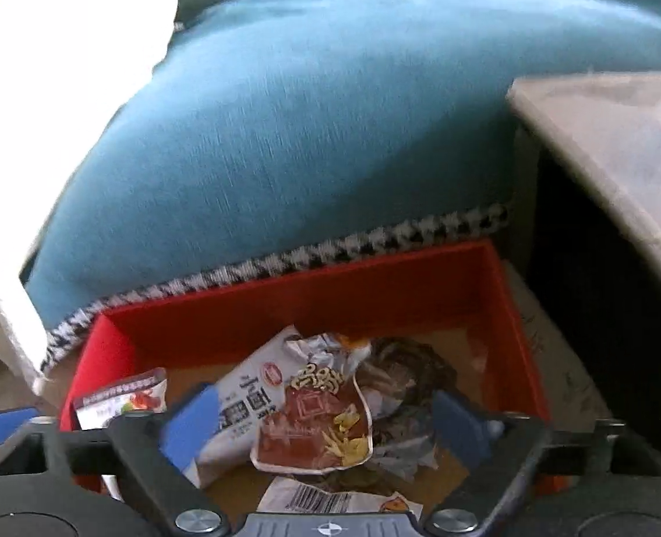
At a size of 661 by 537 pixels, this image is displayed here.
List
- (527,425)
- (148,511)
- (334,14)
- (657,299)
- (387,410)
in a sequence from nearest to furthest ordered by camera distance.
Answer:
(148,511)
(527,425)
(657,299)
(387,410)
(334,14)

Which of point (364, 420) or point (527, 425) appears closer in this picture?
point (527, 425)

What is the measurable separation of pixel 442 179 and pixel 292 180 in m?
0.093

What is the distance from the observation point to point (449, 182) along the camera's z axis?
0.264 meters

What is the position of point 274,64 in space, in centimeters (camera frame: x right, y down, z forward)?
(-4.2, -15.6, 30.4)

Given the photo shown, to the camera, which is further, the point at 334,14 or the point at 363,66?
the point at 334,14

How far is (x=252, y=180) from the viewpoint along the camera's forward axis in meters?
0.256

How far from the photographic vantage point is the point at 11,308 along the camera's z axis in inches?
9.41

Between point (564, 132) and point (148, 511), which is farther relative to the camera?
point (564, 132)

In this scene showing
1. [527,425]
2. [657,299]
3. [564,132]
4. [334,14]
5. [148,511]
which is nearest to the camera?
[148,511]

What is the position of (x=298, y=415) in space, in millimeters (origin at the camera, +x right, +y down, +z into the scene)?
(-17, 78, 222)

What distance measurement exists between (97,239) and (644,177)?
1.040ft

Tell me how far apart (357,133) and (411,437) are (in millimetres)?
176

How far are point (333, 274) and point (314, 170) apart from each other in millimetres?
64

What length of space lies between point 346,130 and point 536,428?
0.207 meters

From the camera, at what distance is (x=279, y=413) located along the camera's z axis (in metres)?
0.224

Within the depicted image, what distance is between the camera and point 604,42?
9.76 inches

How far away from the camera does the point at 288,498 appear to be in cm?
19.0

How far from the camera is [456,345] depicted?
0.282 meters

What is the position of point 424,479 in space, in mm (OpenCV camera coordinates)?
(53, 117, 219)

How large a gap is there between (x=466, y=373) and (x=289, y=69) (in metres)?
0.238

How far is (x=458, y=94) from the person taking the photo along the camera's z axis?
0.242 metres

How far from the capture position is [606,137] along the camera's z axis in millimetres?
175
